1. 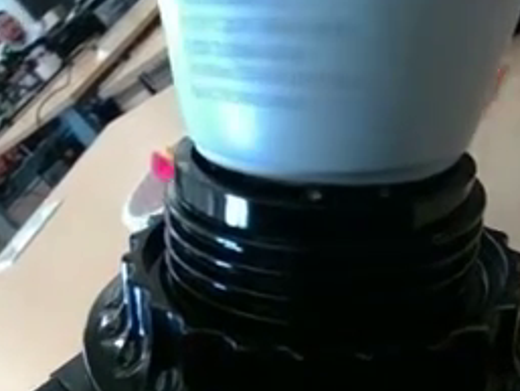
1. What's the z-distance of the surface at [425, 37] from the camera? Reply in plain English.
2.4 inches from the camera.
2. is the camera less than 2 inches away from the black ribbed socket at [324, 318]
nope
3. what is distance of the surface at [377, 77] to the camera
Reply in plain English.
About 2.5 inches.
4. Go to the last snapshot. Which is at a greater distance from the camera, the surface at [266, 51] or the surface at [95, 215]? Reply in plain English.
Farther: the surface at [95, 215]
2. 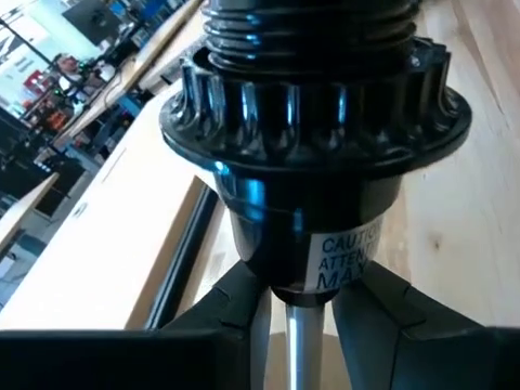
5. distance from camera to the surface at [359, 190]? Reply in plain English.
2.4 inches.
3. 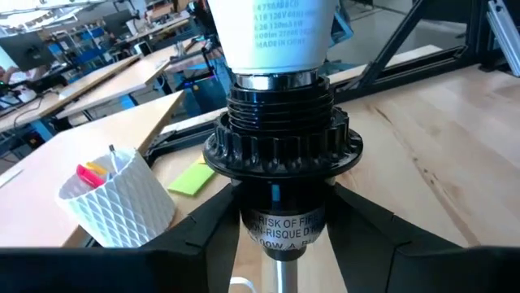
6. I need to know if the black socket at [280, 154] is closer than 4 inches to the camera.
yep
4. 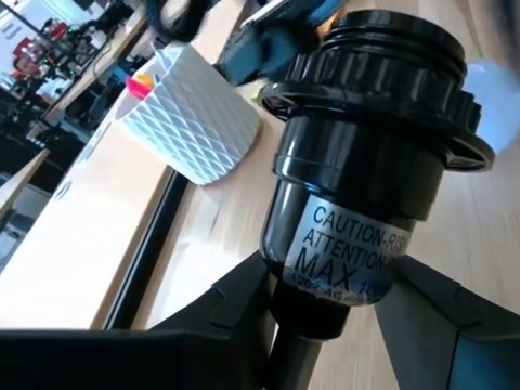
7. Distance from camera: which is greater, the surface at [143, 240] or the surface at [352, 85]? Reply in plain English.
The surface at [143, 240] is deeper.
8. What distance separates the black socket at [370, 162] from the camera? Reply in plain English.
Maybe 2.8 inches.
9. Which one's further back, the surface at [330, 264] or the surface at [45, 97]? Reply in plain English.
The surface at [45, 97], it's more distant.
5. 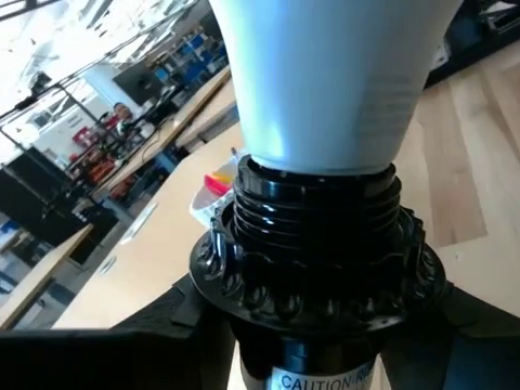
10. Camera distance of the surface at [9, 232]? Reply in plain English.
Roughly 167.2 inches from the viewpoint.
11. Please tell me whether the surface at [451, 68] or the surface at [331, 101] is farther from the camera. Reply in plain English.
My answer is the surface at [451, 68].
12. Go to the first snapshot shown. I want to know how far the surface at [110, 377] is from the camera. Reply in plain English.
2.8 inches or so.
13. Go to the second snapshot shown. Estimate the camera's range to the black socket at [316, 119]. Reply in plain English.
The black socket at [316, 119] sits about 2.3 inches away.
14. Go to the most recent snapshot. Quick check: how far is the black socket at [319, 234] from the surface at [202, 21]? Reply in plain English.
Looks like 230.3 inches.
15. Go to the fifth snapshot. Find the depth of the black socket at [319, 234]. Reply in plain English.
Depth: 2.7 inches.
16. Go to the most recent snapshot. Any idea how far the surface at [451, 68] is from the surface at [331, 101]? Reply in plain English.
My estimate is 21.2 inches.
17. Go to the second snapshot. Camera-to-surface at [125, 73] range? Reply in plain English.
Somewhere near 115.0 inches.
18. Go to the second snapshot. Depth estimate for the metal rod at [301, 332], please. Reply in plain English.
It's 3.4 inches away.
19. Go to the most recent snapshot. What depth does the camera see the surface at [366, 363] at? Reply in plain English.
2.9 inches.
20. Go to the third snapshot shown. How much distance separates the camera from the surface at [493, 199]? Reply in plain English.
Approximately 10.9 inches.
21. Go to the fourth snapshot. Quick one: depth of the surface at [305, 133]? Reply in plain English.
That's 3.1 inches.
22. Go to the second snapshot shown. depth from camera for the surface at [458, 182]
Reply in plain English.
It's about 10.7 inches away.
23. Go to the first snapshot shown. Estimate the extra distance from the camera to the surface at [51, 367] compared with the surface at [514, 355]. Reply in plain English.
25.1 inches behind.
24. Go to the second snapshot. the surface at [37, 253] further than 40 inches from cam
yep
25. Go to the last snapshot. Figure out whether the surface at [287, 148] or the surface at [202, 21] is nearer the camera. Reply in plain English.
The surface at [287, 148], I think.
